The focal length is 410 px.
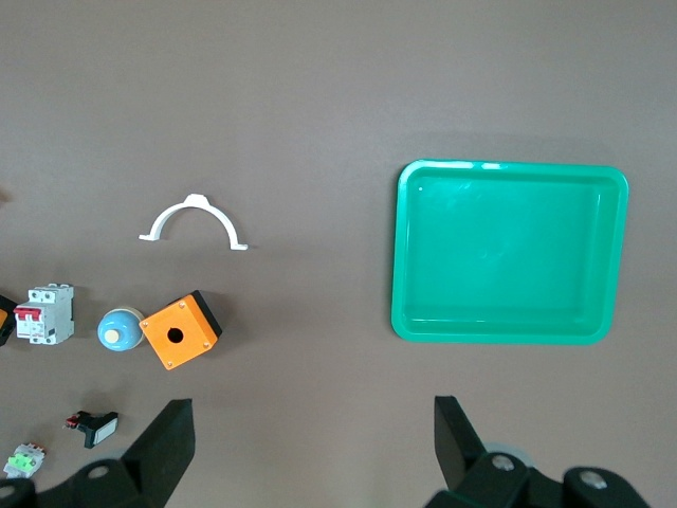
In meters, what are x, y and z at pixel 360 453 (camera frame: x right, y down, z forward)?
(0.031, 0.319, 0.657)

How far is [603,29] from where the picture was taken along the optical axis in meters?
0.569

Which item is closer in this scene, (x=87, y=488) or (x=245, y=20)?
(x=87, y=488)

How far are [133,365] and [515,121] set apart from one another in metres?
0.676

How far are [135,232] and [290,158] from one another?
0.250 metres

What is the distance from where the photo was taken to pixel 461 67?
572 mm

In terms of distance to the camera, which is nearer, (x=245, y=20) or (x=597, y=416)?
(x=245, y=20)

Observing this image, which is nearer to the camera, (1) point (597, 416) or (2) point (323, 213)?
(2) point (323, 213)

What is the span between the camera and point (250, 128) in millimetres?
577

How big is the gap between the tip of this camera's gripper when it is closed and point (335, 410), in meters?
0.515

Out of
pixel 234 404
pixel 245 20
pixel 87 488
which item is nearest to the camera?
pixel 87 488

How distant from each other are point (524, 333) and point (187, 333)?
485 millimetres

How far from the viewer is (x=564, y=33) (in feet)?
1.867

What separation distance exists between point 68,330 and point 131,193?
0.224m

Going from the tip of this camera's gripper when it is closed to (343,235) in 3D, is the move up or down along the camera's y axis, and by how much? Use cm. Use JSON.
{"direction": "up", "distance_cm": 8.9}

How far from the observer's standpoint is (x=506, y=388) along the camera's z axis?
647 millimetres

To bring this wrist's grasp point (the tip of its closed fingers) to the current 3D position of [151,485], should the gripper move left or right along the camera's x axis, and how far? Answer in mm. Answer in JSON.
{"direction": "left", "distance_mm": 44}

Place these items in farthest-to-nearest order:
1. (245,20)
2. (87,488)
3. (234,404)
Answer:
(234,404) → (245,20) → (87,488)

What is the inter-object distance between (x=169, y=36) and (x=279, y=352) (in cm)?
47.6

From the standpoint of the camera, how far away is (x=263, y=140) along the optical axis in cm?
58.0

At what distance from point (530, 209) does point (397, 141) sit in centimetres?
22.3

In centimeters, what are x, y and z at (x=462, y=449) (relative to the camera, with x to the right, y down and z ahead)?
(3.4, 5.4, 11.4)

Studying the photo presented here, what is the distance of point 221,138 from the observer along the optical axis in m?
0.578

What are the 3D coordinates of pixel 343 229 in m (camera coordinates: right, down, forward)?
(0.003, -0.039, 0.603)

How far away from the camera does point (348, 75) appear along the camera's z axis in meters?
0.570

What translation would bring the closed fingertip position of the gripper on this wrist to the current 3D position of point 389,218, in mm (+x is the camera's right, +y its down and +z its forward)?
(82, -114, 439)

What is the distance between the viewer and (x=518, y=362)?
641mm
